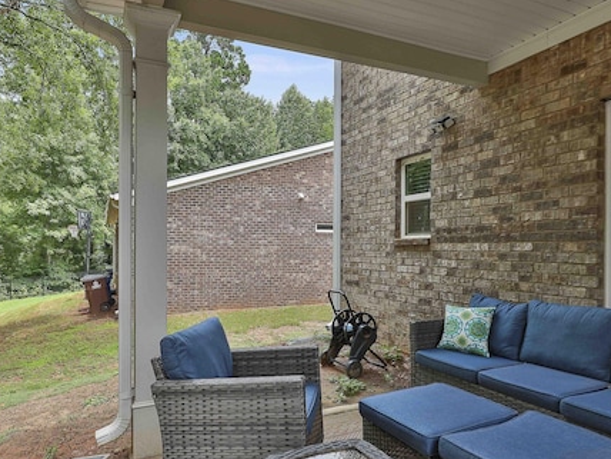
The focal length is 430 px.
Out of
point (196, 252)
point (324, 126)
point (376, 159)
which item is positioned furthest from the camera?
point (324, 126)

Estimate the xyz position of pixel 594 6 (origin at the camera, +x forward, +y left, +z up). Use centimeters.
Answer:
(325, -213, 163)

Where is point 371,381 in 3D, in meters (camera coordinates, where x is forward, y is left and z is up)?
(4.36, -0.69, -1.58)

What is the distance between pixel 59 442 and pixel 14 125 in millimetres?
5814

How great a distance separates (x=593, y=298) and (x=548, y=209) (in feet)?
2.57

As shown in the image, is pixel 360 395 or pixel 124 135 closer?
pixel 124 135

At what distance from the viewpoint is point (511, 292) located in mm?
3872

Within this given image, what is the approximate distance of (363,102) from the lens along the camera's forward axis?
20.1 ft

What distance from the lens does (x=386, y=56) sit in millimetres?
3690

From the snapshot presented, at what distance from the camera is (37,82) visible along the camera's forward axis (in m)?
6.42

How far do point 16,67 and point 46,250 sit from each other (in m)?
8.86

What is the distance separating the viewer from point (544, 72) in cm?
367

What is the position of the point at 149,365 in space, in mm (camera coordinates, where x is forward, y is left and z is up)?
(2722, 1019, -888)

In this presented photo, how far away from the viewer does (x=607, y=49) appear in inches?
127

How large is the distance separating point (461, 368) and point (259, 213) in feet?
24.3

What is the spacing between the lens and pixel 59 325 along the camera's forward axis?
8006 millimetres

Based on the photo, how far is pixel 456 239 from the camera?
176 inches

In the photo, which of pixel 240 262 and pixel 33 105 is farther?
pixel 240 262

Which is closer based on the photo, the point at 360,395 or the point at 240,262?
the point at 360,395

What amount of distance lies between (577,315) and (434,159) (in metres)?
2.30

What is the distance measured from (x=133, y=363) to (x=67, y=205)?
1211cm

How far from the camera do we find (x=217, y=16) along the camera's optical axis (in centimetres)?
306

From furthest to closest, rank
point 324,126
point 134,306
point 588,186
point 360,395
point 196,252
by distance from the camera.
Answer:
point 324,126
point 196,252
point 360,395
point 588,186
point 134,306
